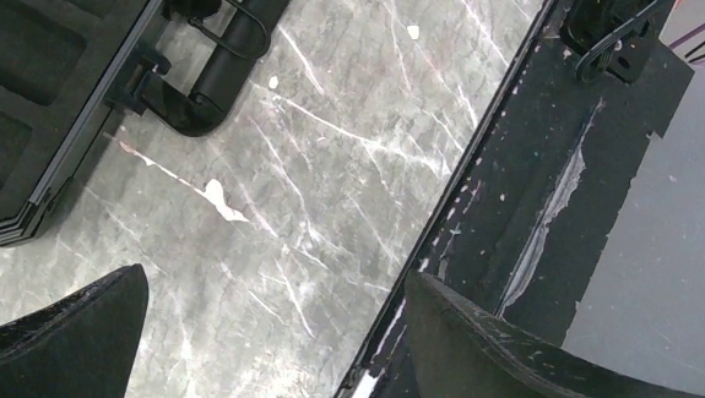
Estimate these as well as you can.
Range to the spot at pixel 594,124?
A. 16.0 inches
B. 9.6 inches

A. 16.0 inches

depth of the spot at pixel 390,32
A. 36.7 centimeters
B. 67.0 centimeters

A. 36.7 centimeters

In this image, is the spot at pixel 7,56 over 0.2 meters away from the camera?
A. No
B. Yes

B. Yes

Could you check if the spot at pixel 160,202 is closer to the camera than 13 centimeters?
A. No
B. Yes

A. No

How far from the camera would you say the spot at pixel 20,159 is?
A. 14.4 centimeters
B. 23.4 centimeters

B. 23.4 centimeters

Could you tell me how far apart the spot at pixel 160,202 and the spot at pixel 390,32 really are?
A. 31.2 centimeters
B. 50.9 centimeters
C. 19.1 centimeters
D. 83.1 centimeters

C. 19.1 centimeters

